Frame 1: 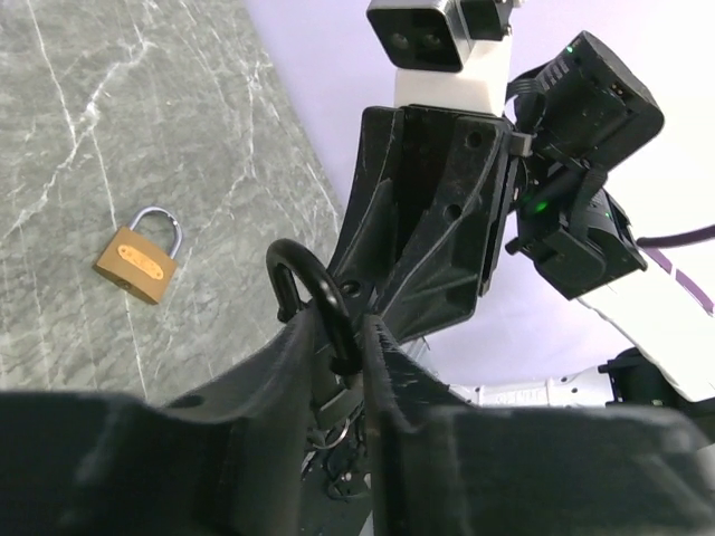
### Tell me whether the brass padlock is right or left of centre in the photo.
left

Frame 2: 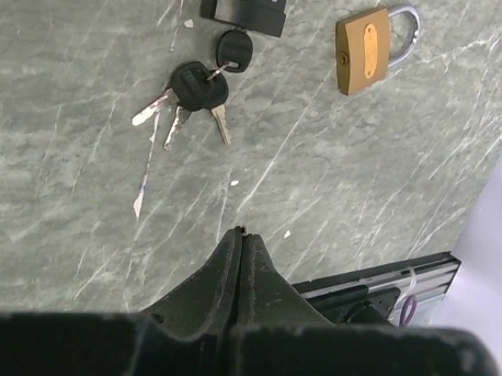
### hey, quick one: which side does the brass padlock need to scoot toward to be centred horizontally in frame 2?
left

